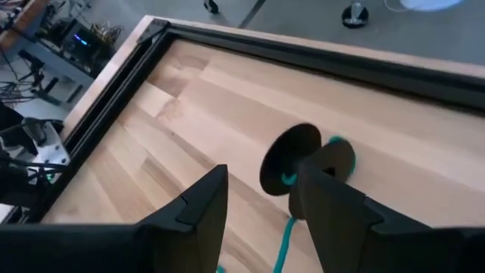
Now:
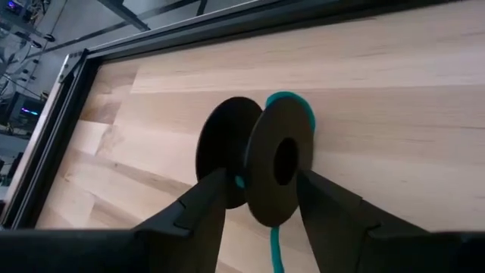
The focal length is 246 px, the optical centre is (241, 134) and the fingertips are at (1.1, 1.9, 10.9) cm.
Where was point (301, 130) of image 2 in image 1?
[343, 166]
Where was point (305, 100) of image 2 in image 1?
[353, 149]
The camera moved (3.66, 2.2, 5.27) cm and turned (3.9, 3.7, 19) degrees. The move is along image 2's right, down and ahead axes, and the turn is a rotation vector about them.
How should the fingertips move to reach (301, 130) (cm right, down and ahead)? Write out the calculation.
In image 1: (343, 166)
Lens distortion: small
With the camera's turn undone = (343, 166) rotated by (-3.9, -3.7, -19) degrees = (333, 150)
Shift in x = 333 - 301 = 32 px
Pixels from centre = 333 - 241 = 92 px
Depth = (focal length * move right - pixels from centre * move ahead) / shift = (246 * 3.66 - 92 * 5.27) / 32 = (900.36 - 484.84) / 32 = 415.52 / 32 = 13.0 cm
Right of the camera = (x - centre x) * depth / focal length = (301 - 241) * 13.0 / 246 = 3.2 cm
Down from the camera = (y - centre y) * depth / focal length = (130 - 134) * 13.0 / 246 = -0.2 cm
From the fingertips = (right, down, depth) - fingertips = (3.2, -0.2, 13.0) - (1.1, 1.9, 10.9) = (2.1, -2.1, 2.1) cm
If I closed now, would that point be between the fingertips? no
